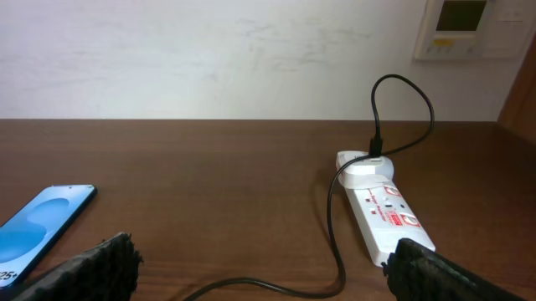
camera-to-phone at column 30, row 232 distance: 0.312 meters.
the phone at column 30, row 232 left/right of gripper: Left.
